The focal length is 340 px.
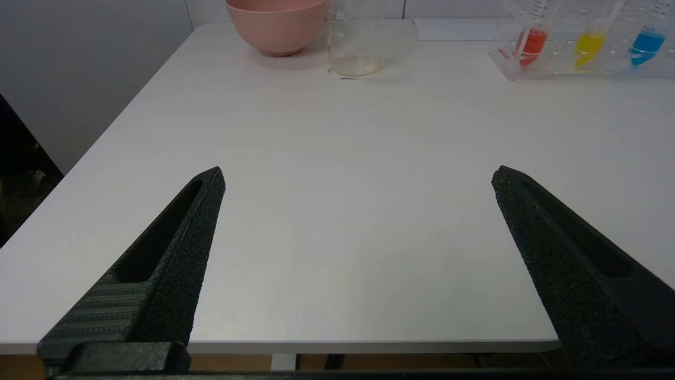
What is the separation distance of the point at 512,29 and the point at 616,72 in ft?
0.466

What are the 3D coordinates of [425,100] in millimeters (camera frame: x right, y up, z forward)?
(110, 106, 411)

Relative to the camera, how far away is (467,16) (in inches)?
24.69

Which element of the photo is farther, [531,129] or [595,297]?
[531,129]

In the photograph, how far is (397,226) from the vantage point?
27.5 centimetres

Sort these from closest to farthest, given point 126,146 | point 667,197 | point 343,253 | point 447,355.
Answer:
point 447,355, point 343,253, point 667,197, point 126,146

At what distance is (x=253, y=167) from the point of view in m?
0.332

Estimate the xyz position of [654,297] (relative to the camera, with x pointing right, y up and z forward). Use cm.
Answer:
(6.5, -2.2, 6.8)

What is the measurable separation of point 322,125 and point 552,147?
238 millimetres

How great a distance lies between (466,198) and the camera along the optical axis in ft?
0.969

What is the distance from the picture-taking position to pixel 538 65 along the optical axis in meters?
0.434

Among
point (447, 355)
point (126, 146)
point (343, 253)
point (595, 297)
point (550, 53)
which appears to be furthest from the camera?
point (550, 53)

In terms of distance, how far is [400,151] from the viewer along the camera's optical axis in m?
0.343

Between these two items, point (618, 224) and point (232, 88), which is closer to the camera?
point (618, 224)

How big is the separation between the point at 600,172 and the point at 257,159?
326 mm

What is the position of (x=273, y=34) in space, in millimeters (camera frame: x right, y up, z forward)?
(-85, 213, 473)

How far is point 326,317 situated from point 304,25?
0.401 metres

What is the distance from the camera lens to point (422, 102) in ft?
1.336

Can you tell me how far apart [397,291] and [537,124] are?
0.264 metres

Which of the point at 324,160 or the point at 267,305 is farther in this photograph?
the point at 324,160

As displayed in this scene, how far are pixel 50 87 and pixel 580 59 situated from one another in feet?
3.151

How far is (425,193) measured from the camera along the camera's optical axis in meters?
0.300

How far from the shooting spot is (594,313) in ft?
0.239
